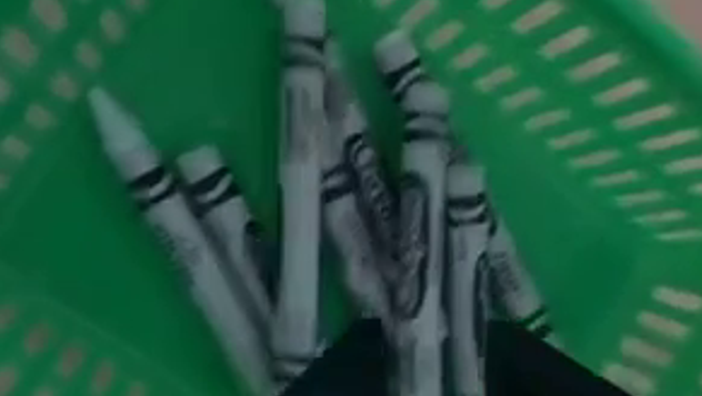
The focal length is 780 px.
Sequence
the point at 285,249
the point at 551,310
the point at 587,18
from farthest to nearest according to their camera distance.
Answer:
1. the point at 551,310
2. the point at 285,249
3. the point at 587,18

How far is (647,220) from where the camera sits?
17.7 cm

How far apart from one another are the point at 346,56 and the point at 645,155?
6.4 centimetres

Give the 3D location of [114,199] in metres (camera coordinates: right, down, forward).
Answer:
(-0.047, 0.000, 0.157)

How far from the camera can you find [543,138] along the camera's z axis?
17.4 cm

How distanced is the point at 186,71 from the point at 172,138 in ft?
0.046

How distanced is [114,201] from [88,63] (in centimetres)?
2.8

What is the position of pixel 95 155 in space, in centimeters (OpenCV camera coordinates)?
(-5.0, -0.8, 15.6)

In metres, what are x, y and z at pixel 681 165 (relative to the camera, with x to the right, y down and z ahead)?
(0.064, -0.006, 0.152)

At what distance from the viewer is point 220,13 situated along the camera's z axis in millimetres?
162

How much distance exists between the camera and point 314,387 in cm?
8.3

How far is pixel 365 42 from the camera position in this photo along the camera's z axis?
168 millimetres

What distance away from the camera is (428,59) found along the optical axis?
0.169 metres

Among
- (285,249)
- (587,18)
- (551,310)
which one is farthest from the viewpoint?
(551,310)

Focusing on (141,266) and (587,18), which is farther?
(141,266)

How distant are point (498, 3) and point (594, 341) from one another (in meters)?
0.085

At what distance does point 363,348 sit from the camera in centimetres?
9.5

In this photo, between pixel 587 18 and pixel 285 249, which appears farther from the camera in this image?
pixel 285 249

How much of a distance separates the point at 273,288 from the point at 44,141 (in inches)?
2.06

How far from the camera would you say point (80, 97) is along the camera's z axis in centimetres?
15.3

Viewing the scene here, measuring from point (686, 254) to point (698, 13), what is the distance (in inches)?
2.48

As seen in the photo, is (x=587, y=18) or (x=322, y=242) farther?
(x=322, y=242)

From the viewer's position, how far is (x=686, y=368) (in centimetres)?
16.3
